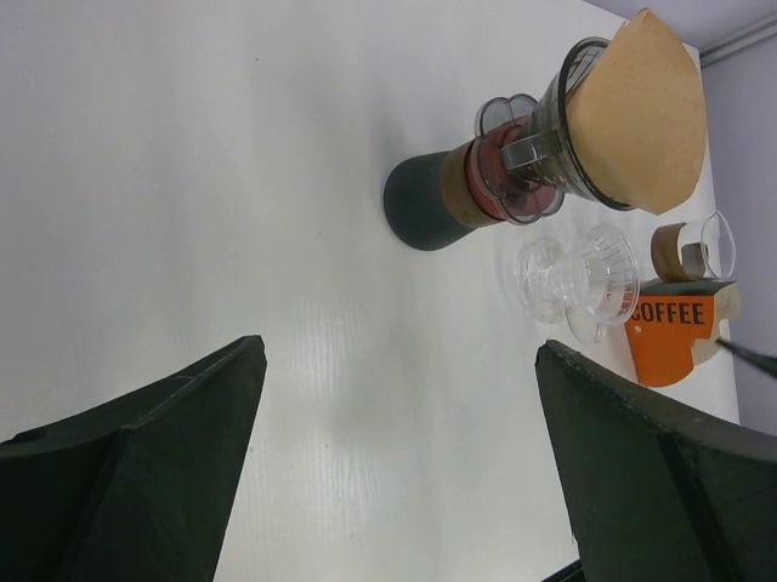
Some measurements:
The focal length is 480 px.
1. Give me the direct distance from the tan paper filter at [637, 114] to the orange-and-white cardboard box at [673, 327]. In m, please.
Approx. 0.396 metres
2. check: width of the orange-and-white cardboard box < 0.04 metres?
No
